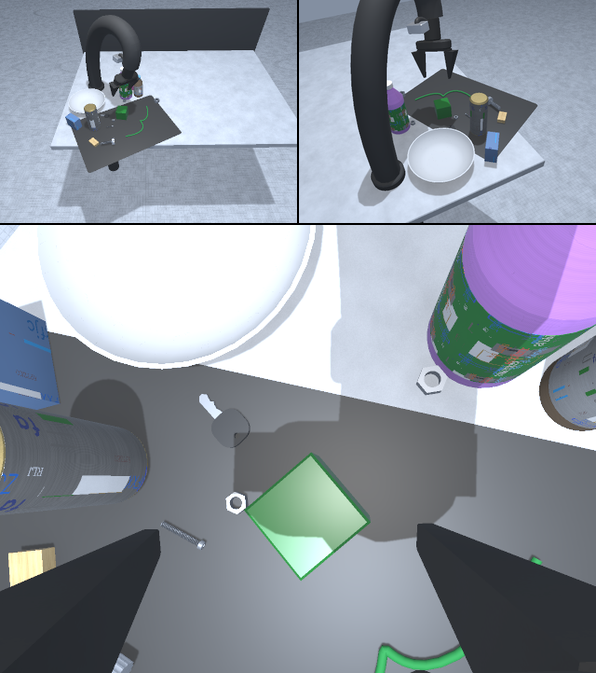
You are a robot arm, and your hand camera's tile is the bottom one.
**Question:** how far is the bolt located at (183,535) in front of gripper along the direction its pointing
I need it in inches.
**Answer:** Projected onto the approach axis, the distance from the fingertips to the bolt located at (183,535) comes to 5.7in.

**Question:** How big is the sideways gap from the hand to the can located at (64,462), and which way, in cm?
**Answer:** The side offset from the fingertips to the can located at (64,462) works out to 11.0cm left.

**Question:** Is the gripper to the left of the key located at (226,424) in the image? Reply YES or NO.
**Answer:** NO.

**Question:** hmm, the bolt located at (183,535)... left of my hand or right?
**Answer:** Relative to the end effector, the bolt located at (183,535) falls on the left.

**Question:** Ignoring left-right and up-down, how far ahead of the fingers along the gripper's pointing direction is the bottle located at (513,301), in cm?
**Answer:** To be level with the bottle located at (513,301), the gripper must still advance 3.5cm.

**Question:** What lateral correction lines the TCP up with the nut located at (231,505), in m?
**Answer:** Lining my fingers up with the nut located at (231,505) takes a sideways move of 0.037m left.

